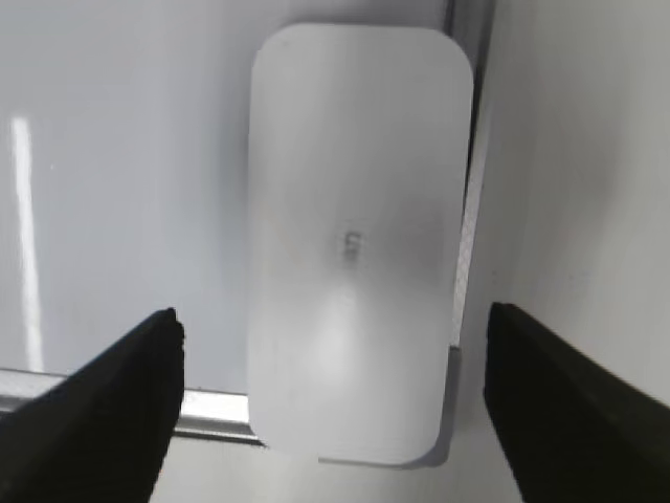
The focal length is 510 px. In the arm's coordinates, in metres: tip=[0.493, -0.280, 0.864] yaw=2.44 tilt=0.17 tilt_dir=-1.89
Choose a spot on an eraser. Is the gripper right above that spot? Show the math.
Eraser: pixel (356, 241)
Where the gripper would land: (337, 283)
Offset right in the picture ~ 0.005 m
Offset up in the picture ~ 0.014 m
Picture right, in the arm's axes = (cos(yaw), sin(yaw)) = (cos(2.44), sin(2.44)) = (-0.764, 0.645)
Picture up, in the arm's axes = (-sin(yaw), cos(yaw)) = (-0.645, -0.764)
Move = offset right * picture right + offset up * picture up = 0.005 * (-0.764, 0.645) + 0.014 * (-0.645, -0.764) = (-0.013, -0.007) m
New position = tip + move = (0.493, -0.280) + (-0.013, -0.007) = (0.480, -0.287) m
Length of the move = sqrt((-0.013)**2 + (-0.007)**2) = 0.015 m
Lined up (within 0.02 m)? 0.015 < 0.02, so yes
